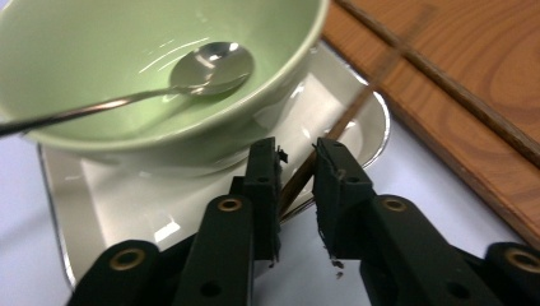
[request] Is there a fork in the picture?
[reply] No, there is no fork in view.
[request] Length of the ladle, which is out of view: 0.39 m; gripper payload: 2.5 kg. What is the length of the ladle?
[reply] The ladle is 0.39 m long.
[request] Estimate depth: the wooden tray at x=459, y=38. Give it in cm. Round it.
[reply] 16 centimetres from the camera.
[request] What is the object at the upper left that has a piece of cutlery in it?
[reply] It is a pale green bowl.
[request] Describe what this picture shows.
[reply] A black two-fingered gripper is around a thin brown stick, next to a pale green bowl with a metal spoon in it, a white dish and a brown wooden surface with another stick on it.
